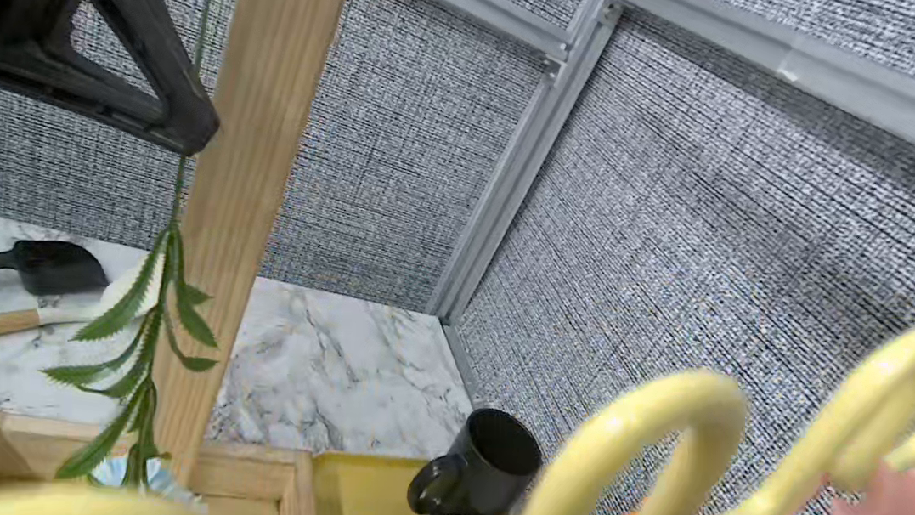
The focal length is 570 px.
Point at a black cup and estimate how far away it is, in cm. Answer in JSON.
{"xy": [472, 483], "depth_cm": 51.9}
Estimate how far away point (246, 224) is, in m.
0.325
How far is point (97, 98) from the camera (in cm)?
18.8
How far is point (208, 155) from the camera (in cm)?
29.9
